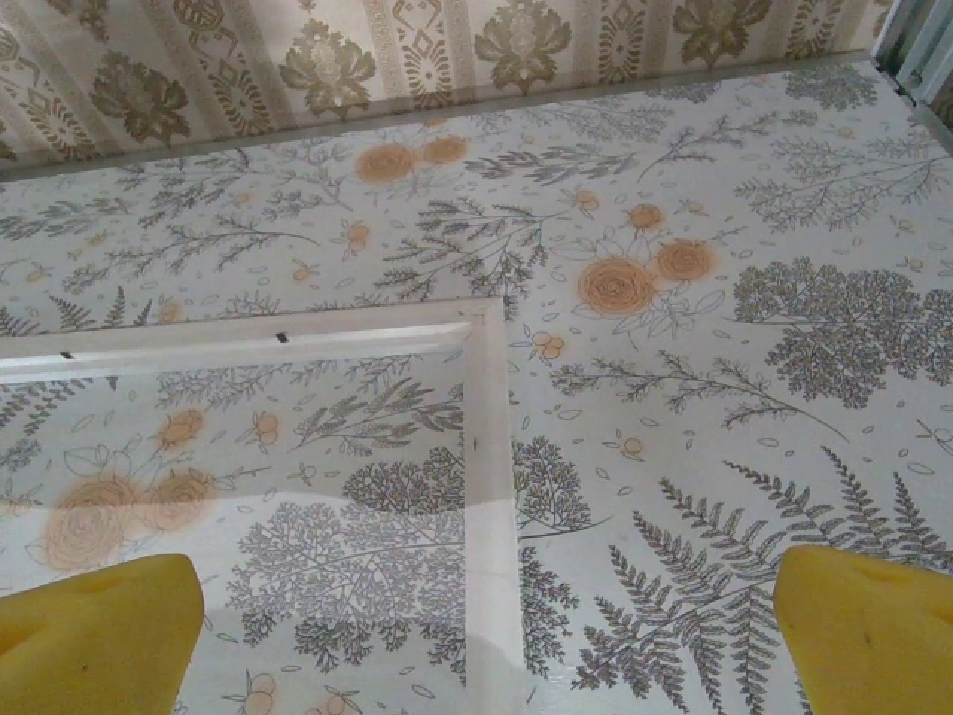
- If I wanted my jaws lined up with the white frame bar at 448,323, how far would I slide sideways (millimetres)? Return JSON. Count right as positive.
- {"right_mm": -16}
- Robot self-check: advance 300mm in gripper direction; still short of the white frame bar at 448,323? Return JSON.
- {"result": false}
